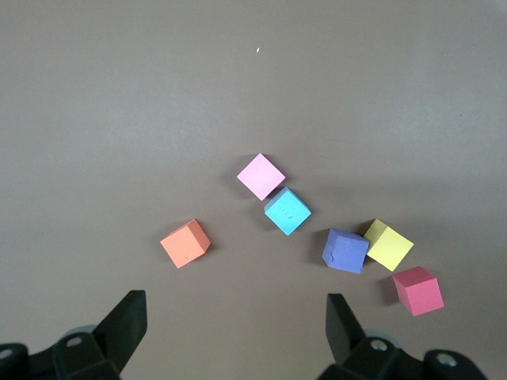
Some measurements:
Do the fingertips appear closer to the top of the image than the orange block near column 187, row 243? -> No.
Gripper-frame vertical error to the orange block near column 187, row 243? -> 6.3 cm down.
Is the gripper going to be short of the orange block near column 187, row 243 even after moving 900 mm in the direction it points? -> No.
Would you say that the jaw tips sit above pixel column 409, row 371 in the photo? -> Yes.
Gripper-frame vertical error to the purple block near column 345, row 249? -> 7.4 cm down.
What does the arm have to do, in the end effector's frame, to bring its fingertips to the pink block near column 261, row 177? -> 2.0 cm right, 5.6 cm up, 38.2 cm forward.
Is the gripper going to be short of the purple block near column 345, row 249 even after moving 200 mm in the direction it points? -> Yes.
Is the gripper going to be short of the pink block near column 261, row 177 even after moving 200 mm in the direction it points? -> Yes.
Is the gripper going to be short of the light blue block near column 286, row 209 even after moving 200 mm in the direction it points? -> Yes.
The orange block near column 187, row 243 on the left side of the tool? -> Yes.
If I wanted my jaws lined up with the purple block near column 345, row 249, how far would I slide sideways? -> 17.2 cm right.
